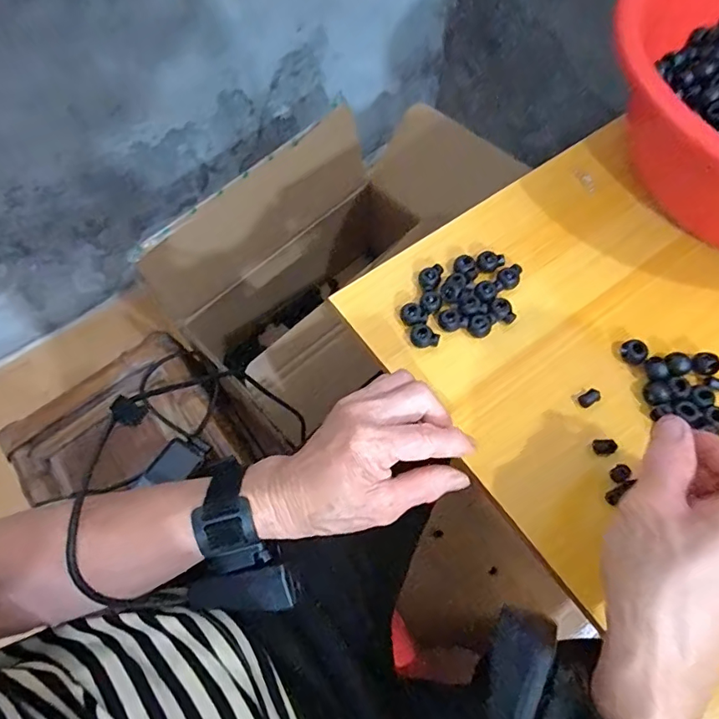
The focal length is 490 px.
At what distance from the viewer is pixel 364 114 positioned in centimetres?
102.7

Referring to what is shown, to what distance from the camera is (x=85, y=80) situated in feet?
2.285

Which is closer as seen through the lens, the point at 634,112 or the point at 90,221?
the point at 634,112

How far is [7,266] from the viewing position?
0.831 metres

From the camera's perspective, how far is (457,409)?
1.160ft

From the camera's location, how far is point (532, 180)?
1.443 feet

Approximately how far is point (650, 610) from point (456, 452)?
0.400ft

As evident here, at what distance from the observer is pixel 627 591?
0.727 ft

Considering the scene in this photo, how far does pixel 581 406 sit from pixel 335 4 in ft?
2.661

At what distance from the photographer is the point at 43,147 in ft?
2.407

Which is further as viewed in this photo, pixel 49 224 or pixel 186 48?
pixel 49 224

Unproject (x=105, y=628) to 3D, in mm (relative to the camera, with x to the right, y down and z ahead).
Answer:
(-167, 176, 321)

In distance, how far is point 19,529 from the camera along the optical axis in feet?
0.982

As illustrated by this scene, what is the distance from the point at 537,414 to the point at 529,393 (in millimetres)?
17

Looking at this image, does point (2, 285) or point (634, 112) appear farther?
point (2, 285)

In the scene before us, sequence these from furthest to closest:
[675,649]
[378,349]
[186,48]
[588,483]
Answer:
[186,48]
[378,349]
[588,483]
[675,649]

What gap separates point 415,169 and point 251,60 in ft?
1.054

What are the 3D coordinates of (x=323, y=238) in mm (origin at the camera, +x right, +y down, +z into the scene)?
(-63, -215, 869)

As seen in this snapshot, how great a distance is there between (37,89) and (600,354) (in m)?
0.782

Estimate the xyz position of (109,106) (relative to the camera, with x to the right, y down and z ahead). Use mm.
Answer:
(-380, -384, 743)

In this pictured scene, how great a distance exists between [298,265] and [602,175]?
0.530m

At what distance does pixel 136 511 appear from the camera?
0.306m

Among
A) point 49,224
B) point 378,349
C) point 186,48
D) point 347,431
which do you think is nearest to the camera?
point 347,431
